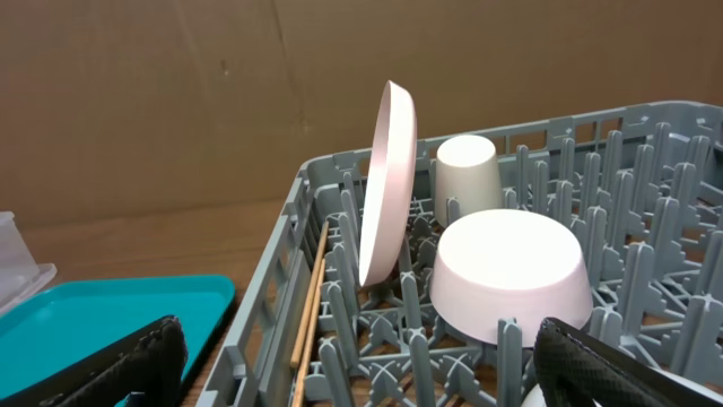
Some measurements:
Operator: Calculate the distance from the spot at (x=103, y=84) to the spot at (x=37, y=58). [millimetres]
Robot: About 106 millimetres, straight-line.
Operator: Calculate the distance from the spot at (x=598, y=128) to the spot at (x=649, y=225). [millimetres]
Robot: About 142 millimetres, straight-line.
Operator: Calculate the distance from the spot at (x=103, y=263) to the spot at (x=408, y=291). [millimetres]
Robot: About 515 millimetres, straight-line.
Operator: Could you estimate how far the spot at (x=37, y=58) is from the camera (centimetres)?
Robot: Depth: 58.2 centimetres.
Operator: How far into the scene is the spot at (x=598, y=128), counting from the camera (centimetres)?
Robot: About 46.5 centimetres from the camera.
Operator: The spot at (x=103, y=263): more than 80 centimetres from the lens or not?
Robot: No.
